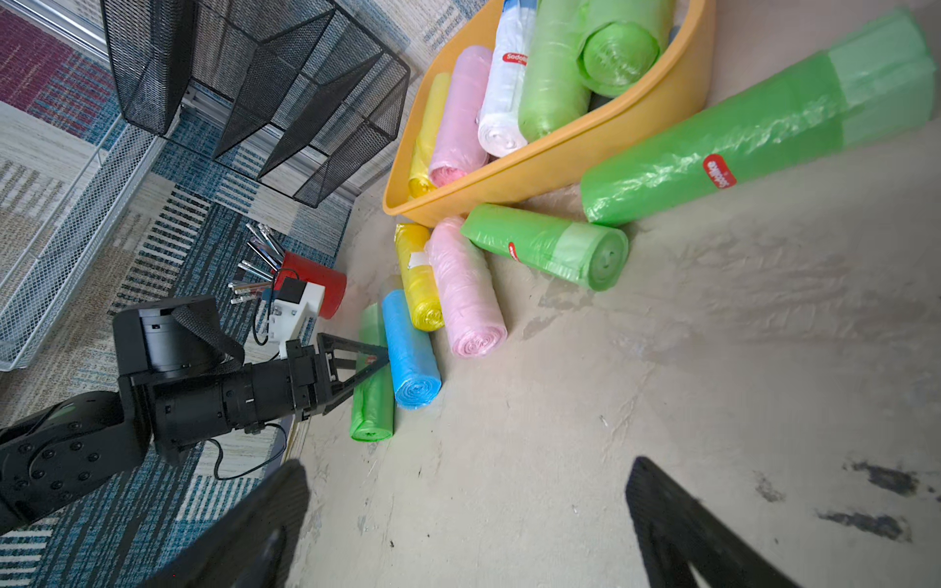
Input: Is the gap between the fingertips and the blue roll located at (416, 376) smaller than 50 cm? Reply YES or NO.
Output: YES
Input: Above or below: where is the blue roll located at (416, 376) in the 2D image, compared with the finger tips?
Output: above
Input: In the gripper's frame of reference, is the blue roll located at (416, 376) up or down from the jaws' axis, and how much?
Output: down by 12.5 cm
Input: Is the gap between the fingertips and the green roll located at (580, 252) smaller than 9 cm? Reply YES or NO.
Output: NO
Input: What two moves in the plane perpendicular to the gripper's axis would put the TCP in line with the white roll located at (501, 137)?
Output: right by 2.9 cm, up by 7.2 cm
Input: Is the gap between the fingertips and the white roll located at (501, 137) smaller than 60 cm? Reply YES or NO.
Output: YES
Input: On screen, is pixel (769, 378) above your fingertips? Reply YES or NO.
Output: YES
